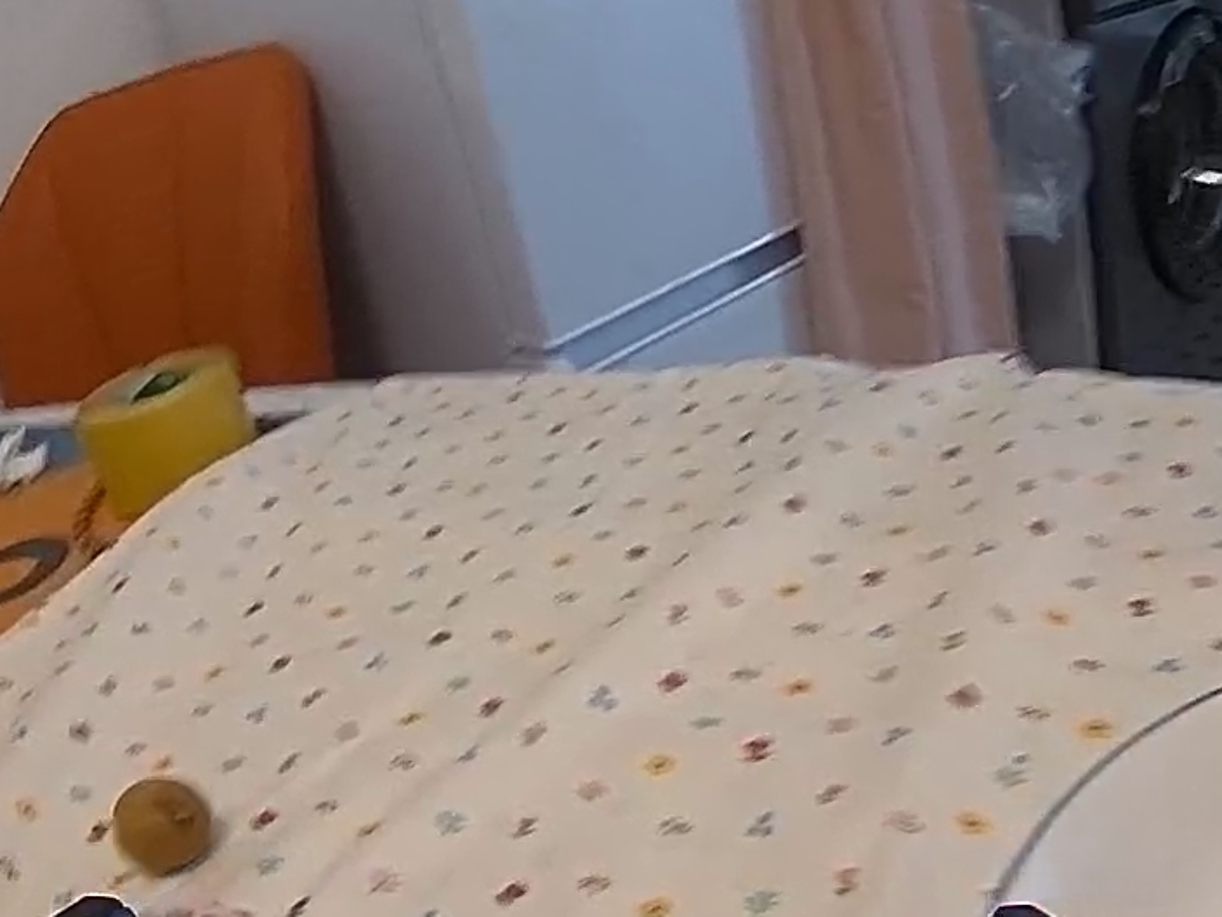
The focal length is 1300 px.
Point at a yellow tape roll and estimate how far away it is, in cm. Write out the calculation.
Location: (164, 422)
Edge pixels: (95, 466), (240, 377)
Size in pixels = sqrt((240 - 95)^2 + (466 - 377)^2) = 170 px
Real size: about 7.8 cm
Depth = focal length * real size / size in pixels = 1300 * 7.8 / 170 = 59.6 cm
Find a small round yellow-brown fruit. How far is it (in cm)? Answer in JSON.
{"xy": [164, 822], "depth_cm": 33.3}
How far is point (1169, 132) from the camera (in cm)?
153.1
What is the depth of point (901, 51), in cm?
112.3
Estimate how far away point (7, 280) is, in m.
1.229
